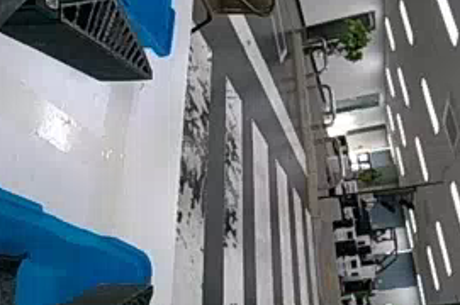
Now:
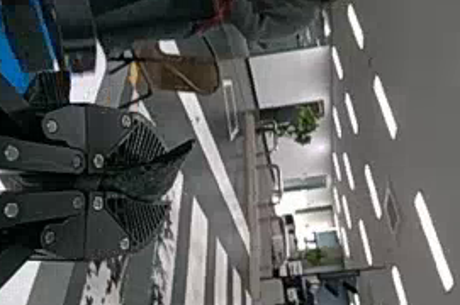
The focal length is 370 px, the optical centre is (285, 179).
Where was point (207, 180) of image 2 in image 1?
[263, 104]
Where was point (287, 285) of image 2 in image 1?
[344, 204]
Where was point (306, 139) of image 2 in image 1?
[357, 56]
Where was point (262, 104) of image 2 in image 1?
[308, 21]
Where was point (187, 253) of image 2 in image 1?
[252, 174]
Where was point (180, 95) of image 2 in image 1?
[231, 19]
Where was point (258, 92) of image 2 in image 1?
[304, 8]
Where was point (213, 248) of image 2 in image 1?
[273, 169]
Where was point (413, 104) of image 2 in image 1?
out of view
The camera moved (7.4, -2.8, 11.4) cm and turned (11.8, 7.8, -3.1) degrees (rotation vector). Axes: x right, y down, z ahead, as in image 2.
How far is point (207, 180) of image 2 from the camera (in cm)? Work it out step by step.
In image 1: (263, 104)
Lens distortion: small
Without the rotation = (263, 104) rotated by (-11.8, -7.8, 3.1) degrees = (215, 178)
Parallax in x = 215 − 207 = 8 px, too small to triangulate
Estimated depth ≈ 464.7 cm
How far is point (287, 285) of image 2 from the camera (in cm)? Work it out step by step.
In image 1: (344, 204)
Lens distortion: small
Without the rotation = (344, 204) rotated by (-11.8, -7.8, 3.1) degrees = (291, 284)
Parallax in x = 291 − 287 = 4 px, too small to triangulate
Estimated depth ≈ 910.7 cm
